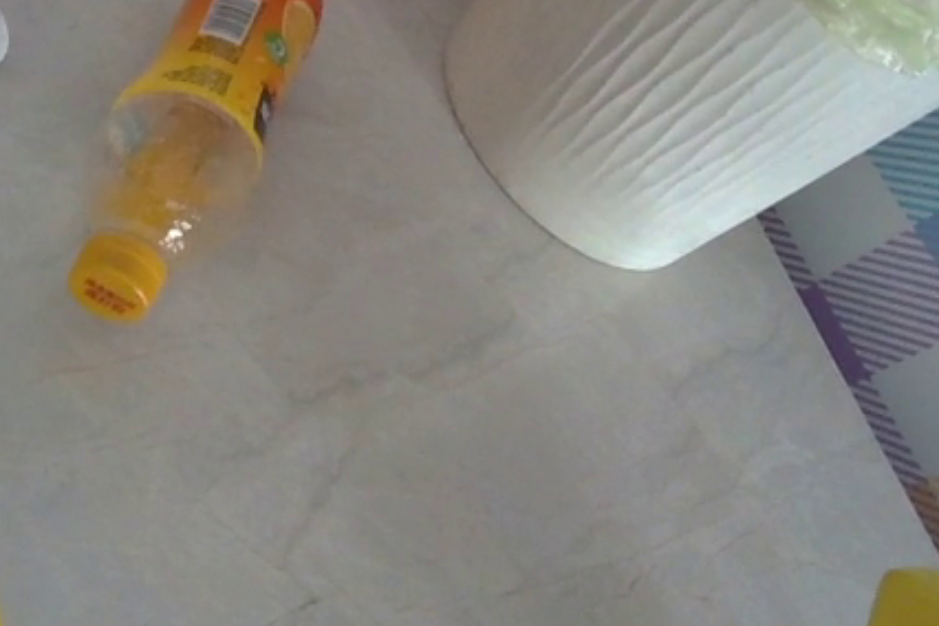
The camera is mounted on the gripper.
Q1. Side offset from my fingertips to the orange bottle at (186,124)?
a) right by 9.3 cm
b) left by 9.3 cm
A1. b

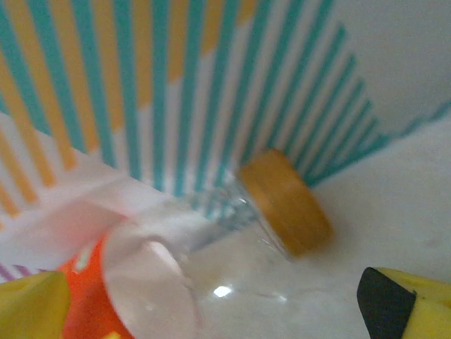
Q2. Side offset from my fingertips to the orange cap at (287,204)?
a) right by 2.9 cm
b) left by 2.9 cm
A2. a

